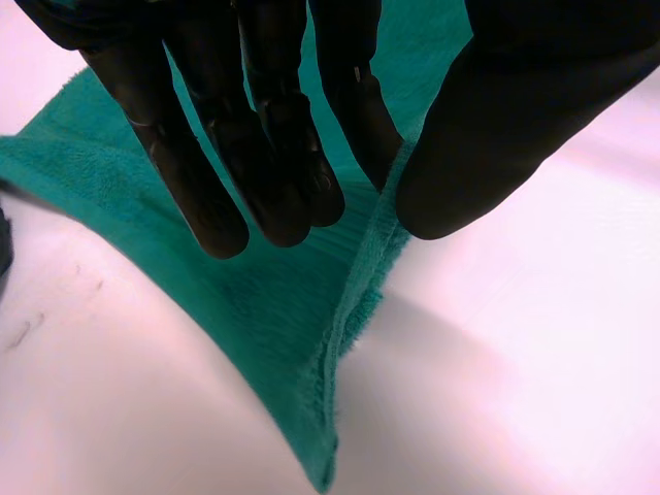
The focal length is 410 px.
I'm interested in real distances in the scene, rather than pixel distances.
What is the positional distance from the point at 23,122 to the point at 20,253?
0.480 ft

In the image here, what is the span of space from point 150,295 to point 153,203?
63 millimetres

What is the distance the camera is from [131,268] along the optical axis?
25.8cm

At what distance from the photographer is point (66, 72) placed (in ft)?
1.217

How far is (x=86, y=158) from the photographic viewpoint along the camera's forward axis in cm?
29.8

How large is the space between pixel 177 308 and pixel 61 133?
0.192 metres

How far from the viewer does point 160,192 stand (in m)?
0.274

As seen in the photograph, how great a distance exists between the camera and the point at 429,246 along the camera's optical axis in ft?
0.763

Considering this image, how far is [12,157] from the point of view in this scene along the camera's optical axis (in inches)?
12.14

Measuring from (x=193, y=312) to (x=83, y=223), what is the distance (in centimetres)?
10.8

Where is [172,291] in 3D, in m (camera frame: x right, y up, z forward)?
(-0.097, -0.025, 0.247)

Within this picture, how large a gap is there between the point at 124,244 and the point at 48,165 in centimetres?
10.5

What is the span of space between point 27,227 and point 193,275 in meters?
0.136

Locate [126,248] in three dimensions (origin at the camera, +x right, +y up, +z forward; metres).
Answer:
(-0.132, 0.002, 0.260)

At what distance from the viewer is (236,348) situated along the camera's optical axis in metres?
0.227

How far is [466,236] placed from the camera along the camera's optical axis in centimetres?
23.3

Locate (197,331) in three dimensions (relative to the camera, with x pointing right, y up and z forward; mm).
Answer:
(-79, -48, 239)

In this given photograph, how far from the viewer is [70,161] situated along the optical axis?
0.299 metres
